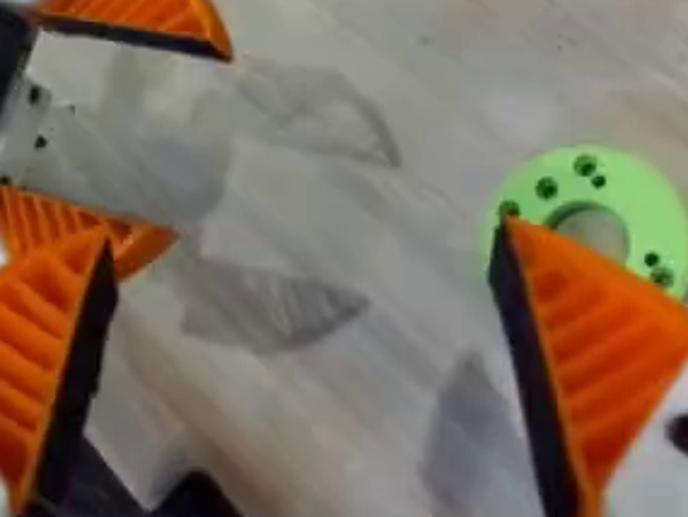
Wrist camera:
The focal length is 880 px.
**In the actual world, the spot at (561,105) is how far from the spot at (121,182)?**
It's about 24.5 cm.

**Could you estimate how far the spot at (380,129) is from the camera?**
44.8 cm or so.

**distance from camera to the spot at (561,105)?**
Somewhere near 41.8 cm.

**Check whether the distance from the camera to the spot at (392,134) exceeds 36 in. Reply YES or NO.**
NO

